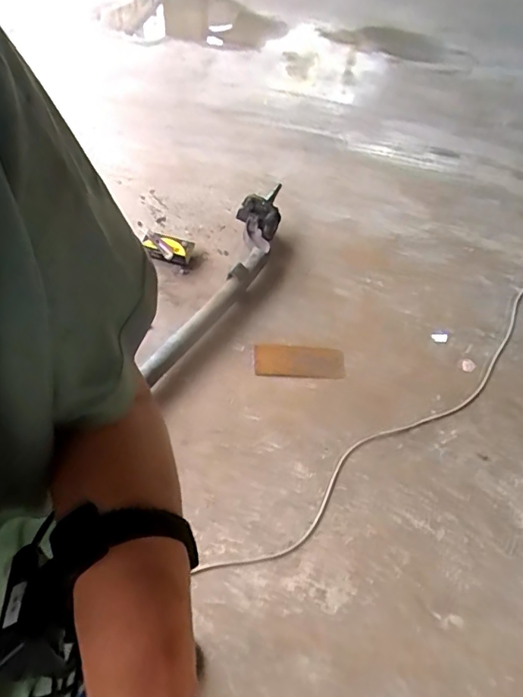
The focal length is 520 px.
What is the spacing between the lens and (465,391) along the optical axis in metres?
1.657

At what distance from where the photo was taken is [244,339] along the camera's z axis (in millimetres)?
1640

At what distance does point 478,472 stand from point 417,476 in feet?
0.602

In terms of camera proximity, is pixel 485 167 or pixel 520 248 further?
pixel 485 167

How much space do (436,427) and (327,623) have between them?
0.649 m

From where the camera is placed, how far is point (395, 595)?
130.8cm

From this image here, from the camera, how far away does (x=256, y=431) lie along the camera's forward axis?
149.8 centimetres

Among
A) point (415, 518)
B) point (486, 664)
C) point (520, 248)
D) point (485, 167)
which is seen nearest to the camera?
point (486, 664)

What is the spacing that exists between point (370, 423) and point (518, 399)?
527mm

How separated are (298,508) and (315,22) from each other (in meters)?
1.902

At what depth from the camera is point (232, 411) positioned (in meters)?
1.519

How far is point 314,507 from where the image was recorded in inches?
55.95

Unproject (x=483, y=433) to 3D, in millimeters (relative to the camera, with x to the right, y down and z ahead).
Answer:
(678, 260, 1579)

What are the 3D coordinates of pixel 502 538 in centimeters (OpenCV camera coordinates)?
(65.9, 51.9, 141.6)

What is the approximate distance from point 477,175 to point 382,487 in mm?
1433

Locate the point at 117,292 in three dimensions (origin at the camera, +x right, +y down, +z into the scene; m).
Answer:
(-0.086, -0.033, 0.309)

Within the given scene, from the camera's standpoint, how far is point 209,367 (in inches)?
61.47

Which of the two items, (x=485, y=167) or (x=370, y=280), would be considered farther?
(x=485, y=167)

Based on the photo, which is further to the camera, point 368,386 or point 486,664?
point 368,386

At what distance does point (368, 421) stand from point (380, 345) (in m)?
0.294

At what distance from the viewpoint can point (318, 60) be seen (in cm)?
208.6

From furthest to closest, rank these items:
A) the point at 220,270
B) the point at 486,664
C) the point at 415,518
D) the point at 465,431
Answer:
the point at 220,270 → the point at 465,431 → the point at 415,518 → the point at 486,664

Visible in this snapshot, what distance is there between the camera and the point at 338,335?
5.480 ft
